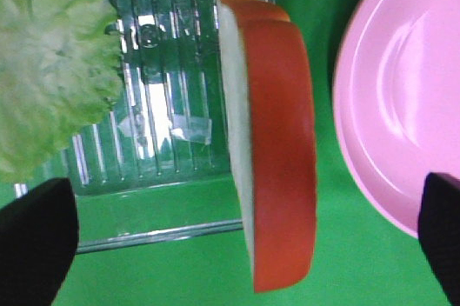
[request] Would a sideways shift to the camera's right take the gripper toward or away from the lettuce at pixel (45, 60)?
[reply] away from
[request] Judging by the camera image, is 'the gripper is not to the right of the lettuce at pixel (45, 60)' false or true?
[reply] false
